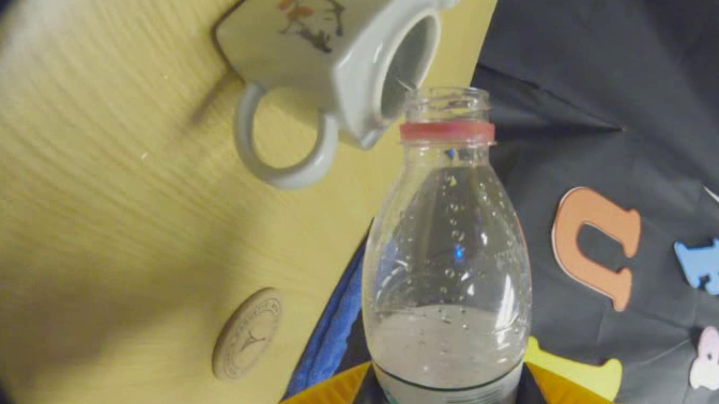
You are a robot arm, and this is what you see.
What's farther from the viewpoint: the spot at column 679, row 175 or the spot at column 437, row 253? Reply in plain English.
When the spot at column 679, row 175 and the spot at column 437, row 253 are compared by camera distance, the farther is the spot at column 679, row 175.
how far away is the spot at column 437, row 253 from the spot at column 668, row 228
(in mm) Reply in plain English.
The distance separating the spot at column 668, row 228 and the spot at column 437, row 253 is roughly 1206 mm.
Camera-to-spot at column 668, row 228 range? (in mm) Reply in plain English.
The camera depth at the spot at column 668, row 228 is 791 mm.
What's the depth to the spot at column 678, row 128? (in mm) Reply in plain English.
The camera's distance to the spot at column 678, row 128 comes out to 777 mm.
